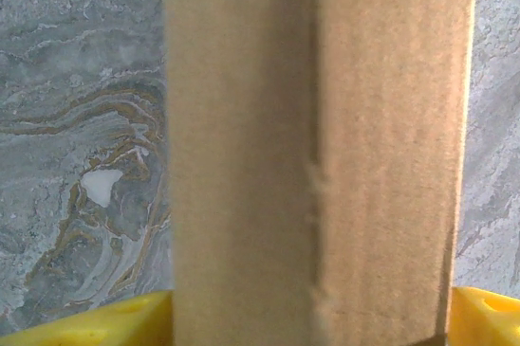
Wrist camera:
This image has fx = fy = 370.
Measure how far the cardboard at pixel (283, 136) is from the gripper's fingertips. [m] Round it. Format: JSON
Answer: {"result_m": 0.05}
